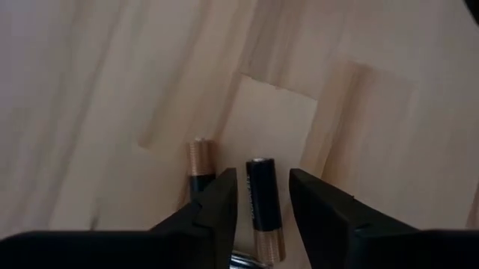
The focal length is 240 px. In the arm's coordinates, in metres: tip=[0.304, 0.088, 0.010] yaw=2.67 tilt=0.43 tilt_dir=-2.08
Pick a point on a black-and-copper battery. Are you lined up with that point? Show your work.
Black-and-copper battery: at (263, 209)
Going straight down, the gripper lands at: (262, 178)
Gap right in the picture ≈ 0.001 m
Gap up in the picture ≈ -0.014 m
Picture right, in the arm's axes = (cos(yaw), sin(yaw)) = (cos(2.67), sin(2.67)) = (-0.891, 0.454)
Picture up, in the arm's axes = (-sin(yaw), cos(yaw)) = (-0.454, -0.891)
Move = gap right * picture right + gap up * picture up = 0.001 * (-0.891, 0.454) + (-0.014) * (-0.454, -0.891) = (0.005, 0.013) m
Target = tip + move = (0.304, 0.088) + (0.005, 0.013) = (0.309, 0.101) m
Length of the move = sqrt(0.005^2 + 0.013^2) = 0.014 m
Lined up (within 0.02 m)? 0.014 < 0.02, so yes
